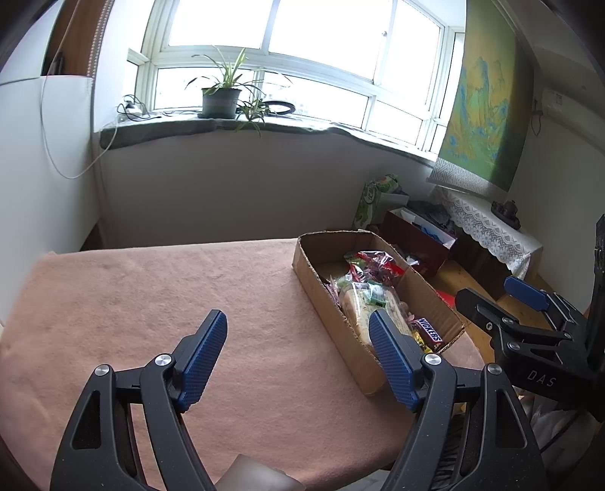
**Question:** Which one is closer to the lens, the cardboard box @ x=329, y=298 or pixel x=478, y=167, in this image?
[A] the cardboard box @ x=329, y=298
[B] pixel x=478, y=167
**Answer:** A

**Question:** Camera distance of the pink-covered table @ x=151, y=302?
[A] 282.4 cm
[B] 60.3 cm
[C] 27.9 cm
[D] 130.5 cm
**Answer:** C

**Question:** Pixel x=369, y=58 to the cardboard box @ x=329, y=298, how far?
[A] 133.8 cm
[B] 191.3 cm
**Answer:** B

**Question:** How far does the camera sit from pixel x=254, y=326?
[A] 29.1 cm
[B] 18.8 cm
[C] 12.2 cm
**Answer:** A

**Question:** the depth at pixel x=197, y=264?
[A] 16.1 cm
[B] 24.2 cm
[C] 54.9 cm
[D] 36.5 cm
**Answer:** D

